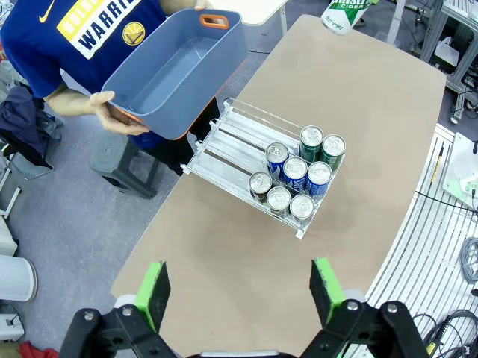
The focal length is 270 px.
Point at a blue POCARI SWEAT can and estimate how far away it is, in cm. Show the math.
Location: (319, 173)
Opposite edges: (307, 179), (329, 181)
Apparent size = √((329 - 307)² + (181 - 179)²) = 22 px
Real size ≈ 4.7 cm
Depth = focal length · real size / apparent size = 270 · 4.7 / 22 = 57.7 cm
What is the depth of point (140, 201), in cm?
176.9
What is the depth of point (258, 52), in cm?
201.5
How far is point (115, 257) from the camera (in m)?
1.67
